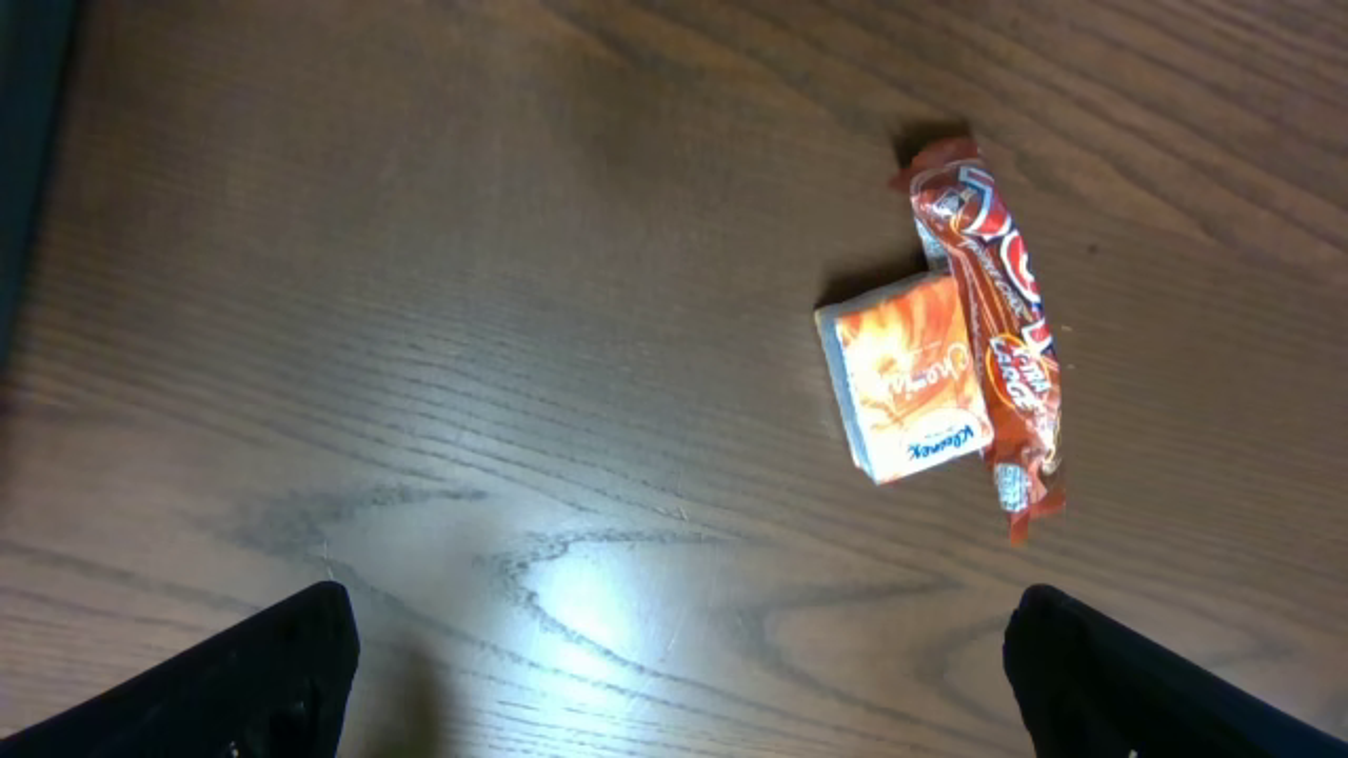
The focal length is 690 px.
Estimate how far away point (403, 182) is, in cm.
25.6
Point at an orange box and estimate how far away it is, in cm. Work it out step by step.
Pixel: (891, 333)
Edges: (882, 288), (930, 465)
Apparent size = sqrt((930 - 882)**2 + (465 - 288)**2) = 183 px
Actual size ~ 7.4 cm
Depth = focal length * actual size / apparent size = 690 * 7.4 / 183 = 27.9 cm
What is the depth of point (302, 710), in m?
0.085
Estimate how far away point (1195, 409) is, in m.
0.314
